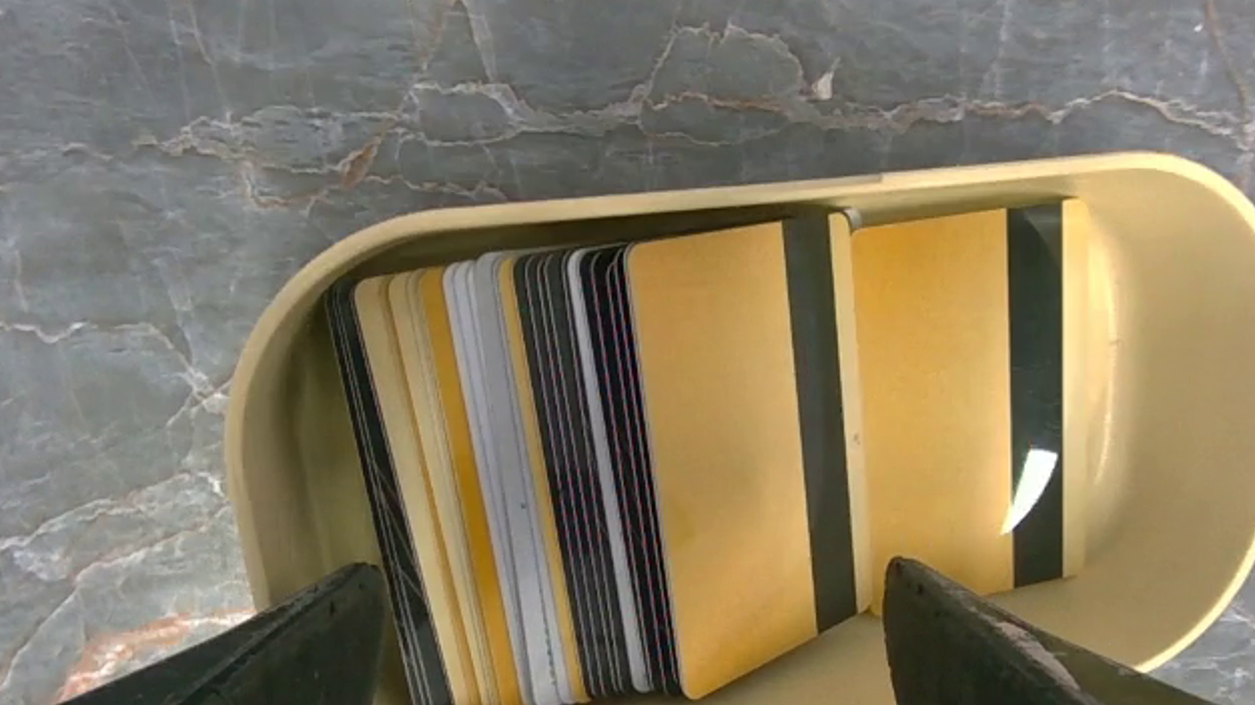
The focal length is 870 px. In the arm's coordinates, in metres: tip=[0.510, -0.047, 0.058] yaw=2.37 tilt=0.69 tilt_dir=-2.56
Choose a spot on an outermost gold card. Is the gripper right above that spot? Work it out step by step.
Outermost gold card: pixel (730, 459)
Spot straight below the gripper: (618, 557)
Offset right in the image ≈ 0.021 m
Offset up in the image ≈ 0.018 m
Image right, in the arm's axes = (cos(yaw), sin(yaw)) = (cos(2.37), sin(2.37)) = (-0.717, 0.697)
Image up, in the arm's axes = (-sin(yaw), cos(yaw)) = (-0.697, -0.717)
Move = offset right × image right + offset up × image up = 0.021 × (-0.717, 0.697) + 0.018 × (-0.697, -0.717) = (-0.028, 0.002) m
New position = tip + move = (0.510, -0.047) + (-0.028, 0.002) = (0.482, -0.045) m
Distance to move = √((-0.028)² + 0.002²) = 0.028 m
Lined up (within 0.02 m)? 0.028 ≥ 0.02, so no
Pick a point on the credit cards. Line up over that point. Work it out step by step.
Credit cards: pixel (580, 469)
Spot straight below the gripper: (618, 557)
Offset right in the image ≈ -0.007 m
Offset up in the image ≈ 0.017 m
Image right, in the arm's axes = (cos(yaw), sin(yaw)) = (cos(2.37), sin(2.37)) = (-0.717, 0.697)
Image up, in the arm's axes = (-sin(yaw), cos(yaw)) = (-0.697, -0.717)
Move = offset right × image right + offset up × image up = -0.007 × (-0.717, 0.697) + 0.017 × (-0.697, -0.717) = (-0.007, -0.017) m
New position = tip + move = (0.510, -0.047) + (-0.007, -0.017) = (0.503, -0.064) m
Distance to move = √((-0.007)² + (-0.017)²) = 0.018 m
Already lined up (within 0.02 m)? 0.018 < 0.02, so yes
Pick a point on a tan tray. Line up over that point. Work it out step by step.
Tan tray: pixel (1251, 389)
Spot straight below the gripper: (618, 557)
Offset right in the image ≈ 0.123 m
Offset up in the image ≈ 0.030 m
Image right, in the arm's axes = (cos(yaw), sin(yaw)) = (cos(2.37), sin(2.37)) = (-0.717, 0.697)
Image up, in the arm's axes = (-sin(yaw), cos(yaw)) = (-0.697, -0.717)
Move = offset right × image right + offset up × image up = 0.123 × (-0.717, 0.697) + 0.030 × (-0.697, -0.717) = (-0.109, 0.064) m
New position = tip + move = (0.510, -0.047) + (-0.109, 0.064) = (0.401, 0.017) m
Distance to move = √((-0.109)² + 0.064²) = 0.126 m
Already lined up (within 0.02 m)? 0.126 ≥ 0.02, so no
